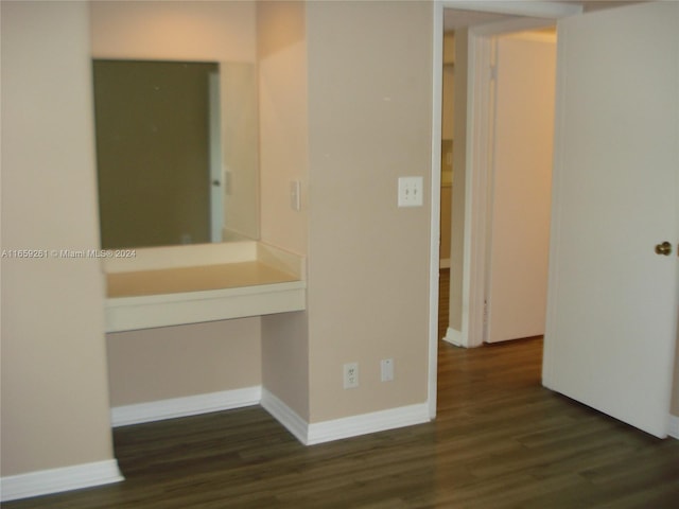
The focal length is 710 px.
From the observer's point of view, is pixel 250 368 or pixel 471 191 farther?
pixel 471 191

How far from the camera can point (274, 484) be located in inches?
109

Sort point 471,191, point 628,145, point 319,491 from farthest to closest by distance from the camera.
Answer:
1. point 471,191
2. point 628,145
3. point 319,491

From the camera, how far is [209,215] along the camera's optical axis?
334 centimetres

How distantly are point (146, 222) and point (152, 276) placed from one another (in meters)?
0.26

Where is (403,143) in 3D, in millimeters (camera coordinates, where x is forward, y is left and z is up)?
(3084, -279, 481)

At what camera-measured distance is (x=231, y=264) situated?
11.1ft

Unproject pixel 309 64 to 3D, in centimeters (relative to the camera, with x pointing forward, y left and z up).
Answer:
(284, 12, 76)

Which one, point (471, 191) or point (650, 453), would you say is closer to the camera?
point (650, 453)

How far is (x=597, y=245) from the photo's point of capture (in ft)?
11.2

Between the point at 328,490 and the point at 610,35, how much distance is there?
2.36 meters

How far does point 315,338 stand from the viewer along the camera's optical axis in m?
3.04

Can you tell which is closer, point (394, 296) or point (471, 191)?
point (394, 296)

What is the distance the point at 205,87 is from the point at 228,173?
0.41 metres

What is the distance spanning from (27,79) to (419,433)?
7.13 ft

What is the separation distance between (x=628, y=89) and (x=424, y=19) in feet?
3.20

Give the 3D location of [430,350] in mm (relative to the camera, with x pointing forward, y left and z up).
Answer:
(3328, -425, -450)

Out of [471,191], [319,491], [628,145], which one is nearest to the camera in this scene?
[319,491]

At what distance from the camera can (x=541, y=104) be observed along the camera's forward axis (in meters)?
4.52

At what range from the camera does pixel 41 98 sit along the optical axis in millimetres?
2459

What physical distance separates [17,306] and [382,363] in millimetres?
1533

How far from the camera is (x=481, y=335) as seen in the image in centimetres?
459

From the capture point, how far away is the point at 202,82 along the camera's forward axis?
325 centimetres
